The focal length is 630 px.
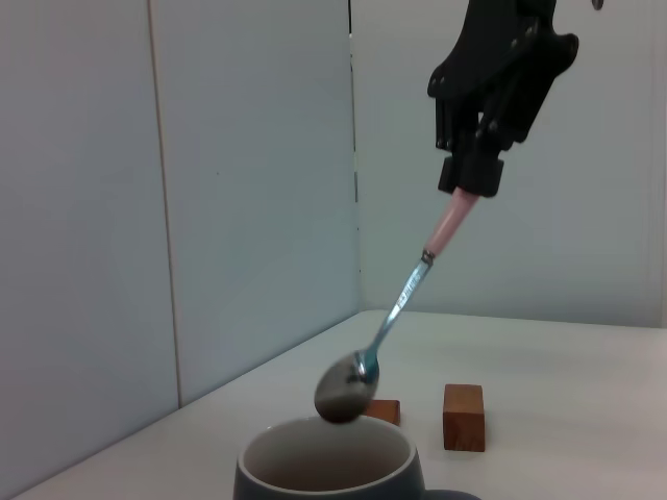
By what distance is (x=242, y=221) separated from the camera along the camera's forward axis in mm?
677

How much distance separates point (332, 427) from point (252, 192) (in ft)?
1.35

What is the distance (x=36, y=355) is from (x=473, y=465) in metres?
0.32

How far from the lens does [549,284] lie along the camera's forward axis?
0.85m

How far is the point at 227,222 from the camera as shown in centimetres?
65.4

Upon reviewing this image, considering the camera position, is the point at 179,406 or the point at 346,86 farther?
the point at 346,86

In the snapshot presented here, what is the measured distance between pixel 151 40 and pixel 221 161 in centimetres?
13.7

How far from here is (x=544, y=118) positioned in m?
0.81

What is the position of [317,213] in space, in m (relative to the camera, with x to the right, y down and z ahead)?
(-0.012, -0.052, 0.827)

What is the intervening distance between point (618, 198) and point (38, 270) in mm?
667

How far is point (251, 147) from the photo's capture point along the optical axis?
689 millimetres

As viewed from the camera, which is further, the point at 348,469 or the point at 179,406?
the point at 179,406

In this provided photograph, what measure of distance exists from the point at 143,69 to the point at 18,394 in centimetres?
27.9

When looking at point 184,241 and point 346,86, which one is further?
point 346,86

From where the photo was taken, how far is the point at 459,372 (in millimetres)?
653

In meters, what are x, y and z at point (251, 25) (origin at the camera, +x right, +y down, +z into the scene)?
(-0.080, -0.243, 0.683)

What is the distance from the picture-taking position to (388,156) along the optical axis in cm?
90.7

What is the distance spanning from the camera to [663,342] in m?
0.72

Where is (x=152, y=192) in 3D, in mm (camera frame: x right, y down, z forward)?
(-152, -53, 557)

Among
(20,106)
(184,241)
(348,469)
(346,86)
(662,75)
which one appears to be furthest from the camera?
(346,86)

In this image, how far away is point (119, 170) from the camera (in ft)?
1.72

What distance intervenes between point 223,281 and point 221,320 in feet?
0.13

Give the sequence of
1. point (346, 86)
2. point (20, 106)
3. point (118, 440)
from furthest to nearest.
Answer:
point (346, 86) > point (118, 440) > point (20, 106)
